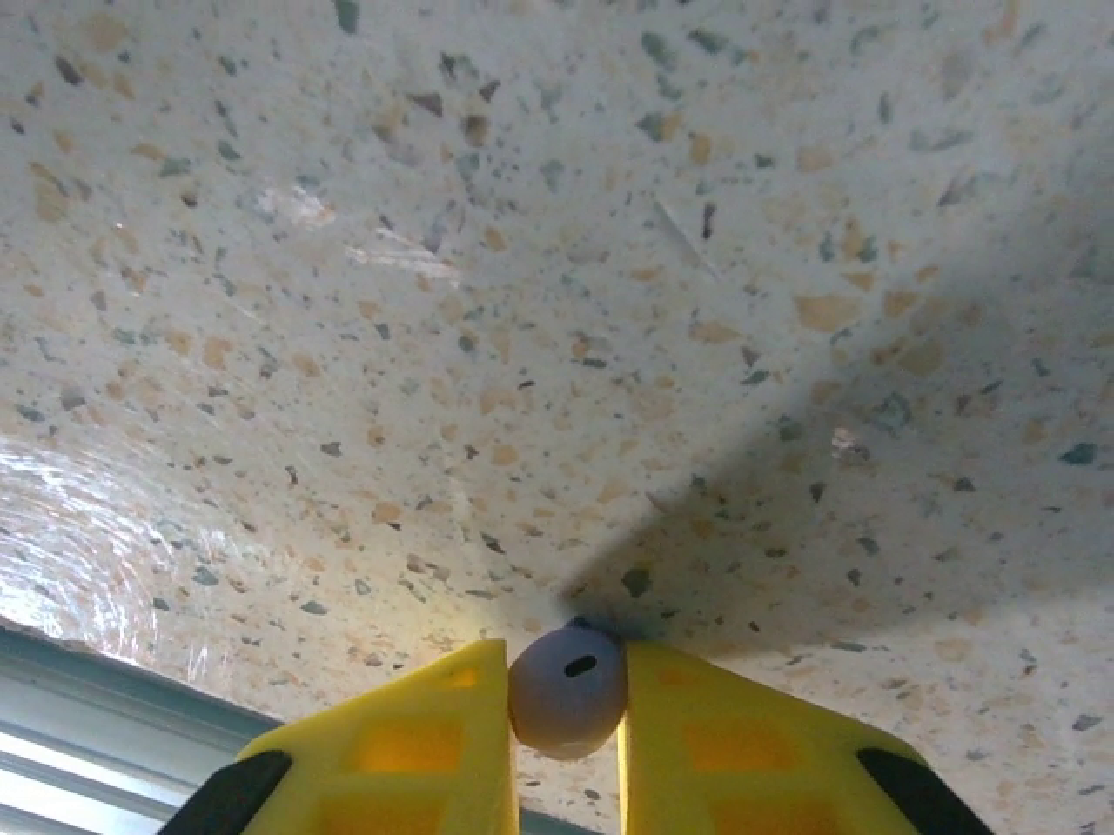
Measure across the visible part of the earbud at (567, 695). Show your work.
Actual span: about 1.6 cm
Edge pixels: (567, 627), (567, 759)
Span in the image = 759 - 627 = 132 px
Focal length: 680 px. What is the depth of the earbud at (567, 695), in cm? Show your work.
Depth = focal length * actual span / span in the image = 680 * 1.6 / 132 = 8.2 cm
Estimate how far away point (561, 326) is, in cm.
6.7
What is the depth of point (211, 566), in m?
0.097
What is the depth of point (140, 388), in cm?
8.0
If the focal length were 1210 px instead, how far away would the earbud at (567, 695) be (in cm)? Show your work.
Depth = focal length * actual span / span in the image = 1210 * 1.6 / 132 = 14.7 cm
